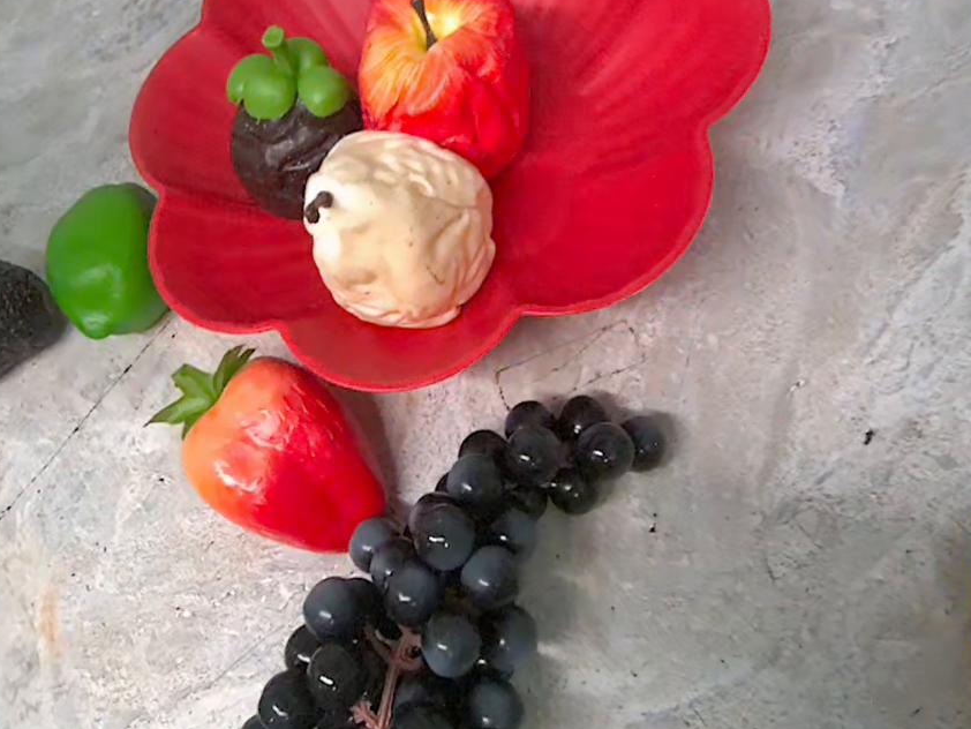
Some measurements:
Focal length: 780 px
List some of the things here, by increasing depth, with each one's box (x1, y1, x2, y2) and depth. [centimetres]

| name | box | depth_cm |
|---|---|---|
| red strawberry | [151, 347, 385, 553] | 26.5 |
| dark avocado | [231, 98, 362, 219] | 30.8 |

